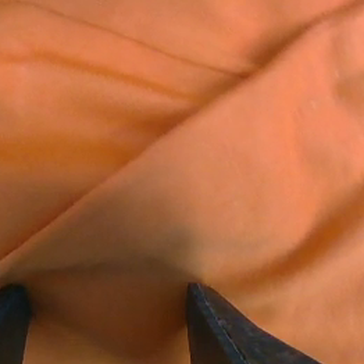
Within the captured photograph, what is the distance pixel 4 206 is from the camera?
13.2cm

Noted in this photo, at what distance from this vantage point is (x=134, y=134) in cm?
13.7

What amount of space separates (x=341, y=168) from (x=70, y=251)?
0.239ft

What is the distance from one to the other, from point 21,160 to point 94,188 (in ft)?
0.063

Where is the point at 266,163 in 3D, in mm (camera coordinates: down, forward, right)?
(-4, 140, 21)

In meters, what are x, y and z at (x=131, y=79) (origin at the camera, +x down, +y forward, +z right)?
(-0.025, 0.135, -0.013)

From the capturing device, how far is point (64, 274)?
140mm

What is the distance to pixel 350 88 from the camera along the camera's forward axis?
14.3 cm

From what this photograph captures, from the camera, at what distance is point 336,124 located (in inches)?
5.68

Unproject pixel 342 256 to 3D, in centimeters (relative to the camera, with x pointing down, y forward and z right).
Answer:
(2.0, 14.8, 4.2)

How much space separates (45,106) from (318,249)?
0.262 ft

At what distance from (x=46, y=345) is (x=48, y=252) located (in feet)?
0.092

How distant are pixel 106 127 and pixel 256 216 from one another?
1.73 inches

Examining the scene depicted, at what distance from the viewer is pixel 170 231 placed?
138mm

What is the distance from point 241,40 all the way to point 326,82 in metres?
0.024

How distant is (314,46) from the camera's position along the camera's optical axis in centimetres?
13.9

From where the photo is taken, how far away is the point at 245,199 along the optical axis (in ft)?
0.458

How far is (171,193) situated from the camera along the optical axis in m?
0.136
